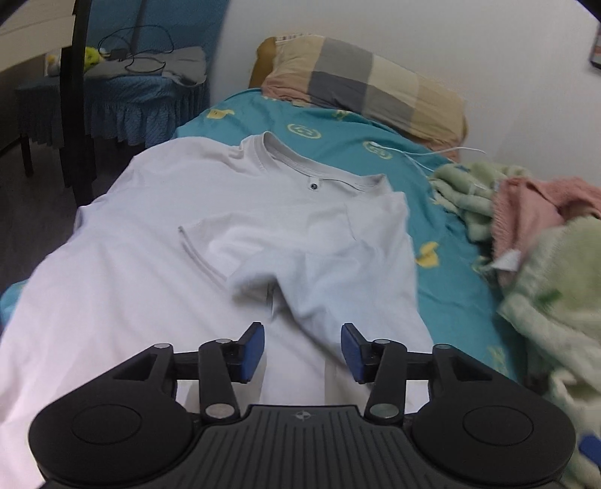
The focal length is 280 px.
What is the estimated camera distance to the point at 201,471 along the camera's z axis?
40 millimetres

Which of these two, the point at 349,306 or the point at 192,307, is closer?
the point at 192,307

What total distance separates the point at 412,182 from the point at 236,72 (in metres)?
0.874

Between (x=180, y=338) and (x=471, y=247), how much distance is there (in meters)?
0.530

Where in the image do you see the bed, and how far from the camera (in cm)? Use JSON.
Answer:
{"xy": [338, 132], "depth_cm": 60.2}

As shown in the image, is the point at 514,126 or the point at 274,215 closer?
the point at 274,215

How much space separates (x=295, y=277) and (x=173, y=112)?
0.797m

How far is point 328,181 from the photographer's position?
1.368 ft

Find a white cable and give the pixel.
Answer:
(409,154)

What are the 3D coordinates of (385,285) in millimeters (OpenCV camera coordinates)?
(82, 23, 272)

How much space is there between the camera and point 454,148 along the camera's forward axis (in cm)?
79.8

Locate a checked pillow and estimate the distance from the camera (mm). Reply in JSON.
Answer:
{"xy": [361, 83], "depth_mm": 709}

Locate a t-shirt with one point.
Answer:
(233, 207)

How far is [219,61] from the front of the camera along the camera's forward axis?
2.926ft

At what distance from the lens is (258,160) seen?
1.229 ft

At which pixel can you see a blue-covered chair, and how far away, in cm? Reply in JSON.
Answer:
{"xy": [147, 94], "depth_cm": 61.4}

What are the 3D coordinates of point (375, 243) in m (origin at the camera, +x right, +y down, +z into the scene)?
(0.079, -0.021, 0.304)

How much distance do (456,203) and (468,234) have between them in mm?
99

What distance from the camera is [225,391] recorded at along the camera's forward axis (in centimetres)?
6.8

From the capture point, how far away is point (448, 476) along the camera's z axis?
0.125 feet

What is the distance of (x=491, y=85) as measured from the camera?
805 millimetres

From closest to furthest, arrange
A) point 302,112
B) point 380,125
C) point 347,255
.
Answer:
point 347,255 < point 302,112 < point 380,125
